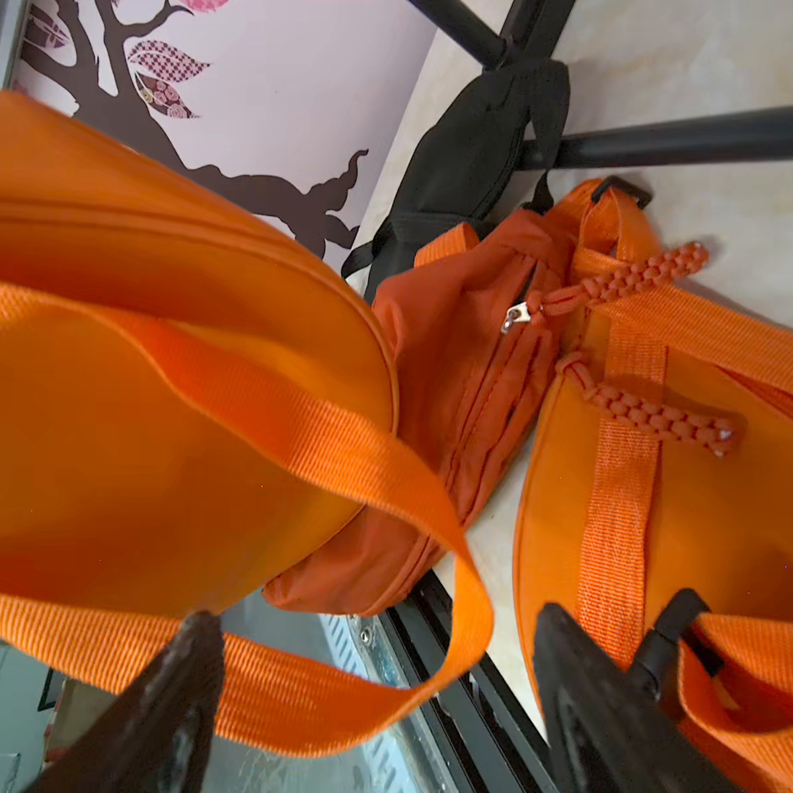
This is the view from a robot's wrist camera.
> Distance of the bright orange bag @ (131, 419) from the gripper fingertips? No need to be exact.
about 0.10 metres
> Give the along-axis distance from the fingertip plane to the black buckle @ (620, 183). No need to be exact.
about 0.21 metres
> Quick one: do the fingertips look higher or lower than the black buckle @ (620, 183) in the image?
lower
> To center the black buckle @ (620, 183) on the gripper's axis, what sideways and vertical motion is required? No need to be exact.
right: 0.14 metres, up: 0.07 metres
